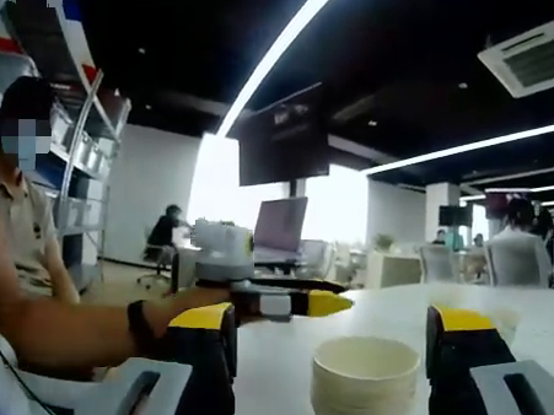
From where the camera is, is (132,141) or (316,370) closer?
(316,370)

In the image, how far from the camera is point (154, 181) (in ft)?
15.32

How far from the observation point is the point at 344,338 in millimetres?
172

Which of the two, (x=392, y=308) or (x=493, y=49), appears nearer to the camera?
(x=392, y=308)

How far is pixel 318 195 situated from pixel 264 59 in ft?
12.03

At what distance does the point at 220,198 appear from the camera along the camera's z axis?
16.905 ft

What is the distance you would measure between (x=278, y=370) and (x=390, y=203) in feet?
20.34

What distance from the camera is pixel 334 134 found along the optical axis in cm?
451.0

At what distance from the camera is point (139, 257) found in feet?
14.24

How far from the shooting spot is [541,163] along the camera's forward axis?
3151 millimetres

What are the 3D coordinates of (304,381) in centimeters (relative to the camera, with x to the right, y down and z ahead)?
(2.5, 24.3, 30.4)

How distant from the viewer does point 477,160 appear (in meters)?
4.03

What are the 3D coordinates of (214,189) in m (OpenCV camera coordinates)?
(-1.273, -0.345, 5.155)

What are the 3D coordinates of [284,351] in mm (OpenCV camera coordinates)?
(3, 251, 405)

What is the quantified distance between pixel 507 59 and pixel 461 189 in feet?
16.02

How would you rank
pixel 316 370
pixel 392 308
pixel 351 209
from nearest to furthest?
1. pixel 316 370
2. pixel 392 308
3. pixel 351 209

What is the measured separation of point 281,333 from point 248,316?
0.851ft

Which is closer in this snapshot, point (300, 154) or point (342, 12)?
point (300, 154)

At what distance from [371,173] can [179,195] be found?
4.30 metres

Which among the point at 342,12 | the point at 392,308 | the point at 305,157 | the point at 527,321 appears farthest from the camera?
the point at 342,12

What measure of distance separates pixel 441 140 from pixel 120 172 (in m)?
5.90

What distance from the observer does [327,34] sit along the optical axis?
223.7 cm

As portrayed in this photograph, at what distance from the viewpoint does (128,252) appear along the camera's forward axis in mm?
4242
